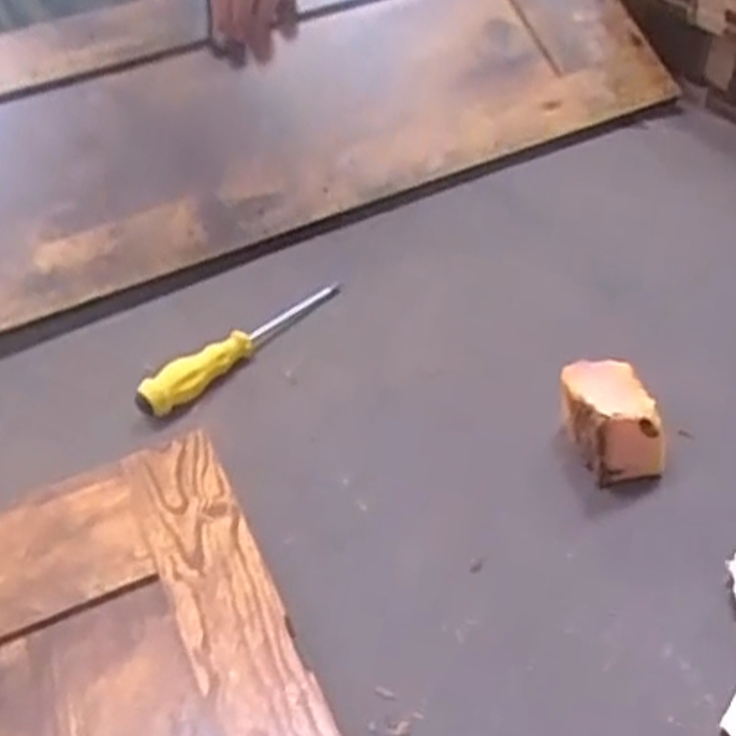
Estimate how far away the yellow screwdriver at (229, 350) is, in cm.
80.2
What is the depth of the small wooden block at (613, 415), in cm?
68.0
